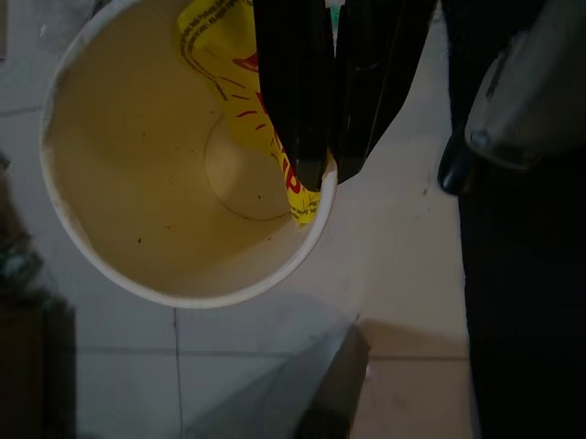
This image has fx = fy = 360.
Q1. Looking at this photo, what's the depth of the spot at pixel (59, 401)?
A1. around 33.9 inches

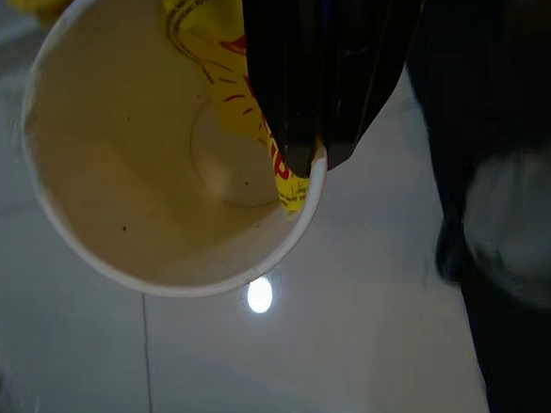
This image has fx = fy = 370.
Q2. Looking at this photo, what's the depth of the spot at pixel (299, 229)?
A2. around 3.7 inches

